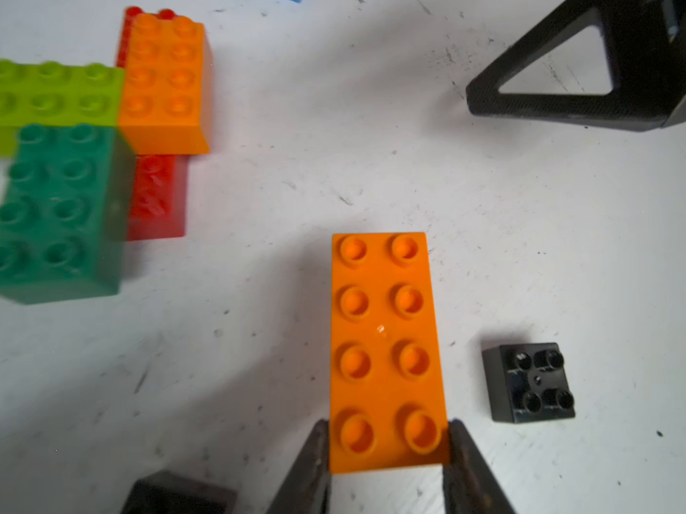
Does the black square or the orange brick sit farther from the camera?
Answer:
the black square
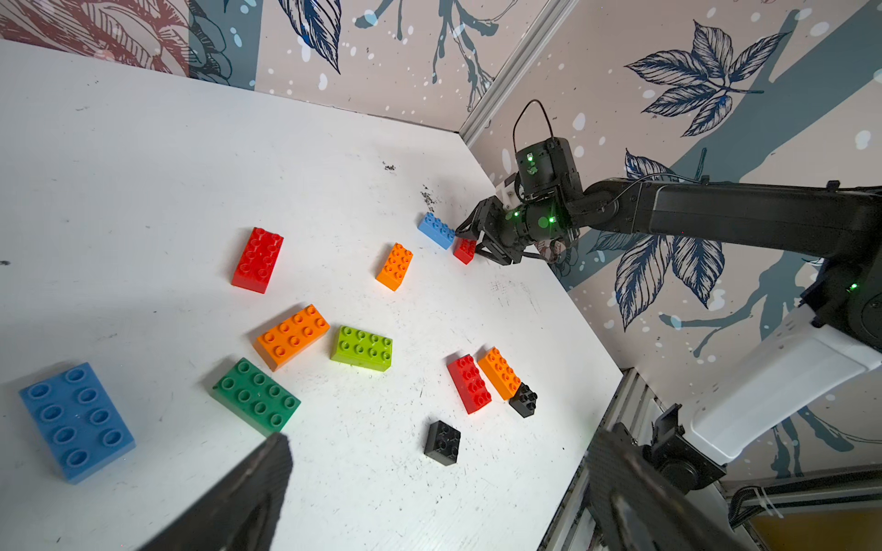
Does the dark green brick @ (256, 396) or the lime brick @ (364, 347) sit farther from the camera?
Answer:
the lime brick
